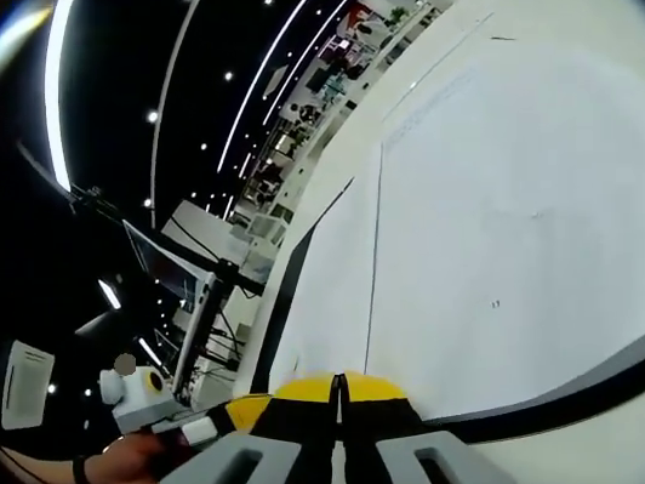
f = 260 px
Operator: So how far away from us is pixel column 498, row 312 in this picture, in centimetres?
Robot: About 6.6 centimetres.
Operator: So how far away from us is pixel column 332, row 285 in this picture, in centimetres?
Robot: About 22.1 centimetres.
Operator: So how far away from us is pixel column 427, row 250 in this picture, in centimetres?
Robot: About 12.0 centimetres.
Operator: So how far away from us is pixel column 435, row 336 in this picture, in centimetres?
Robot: About 8.6 centimetres.
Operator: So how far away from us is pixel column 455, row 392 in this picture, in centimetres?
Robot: About 6.3 centimetres.
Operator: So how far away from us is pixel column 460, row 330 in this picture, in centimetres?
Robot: About 7.7 centimetres.
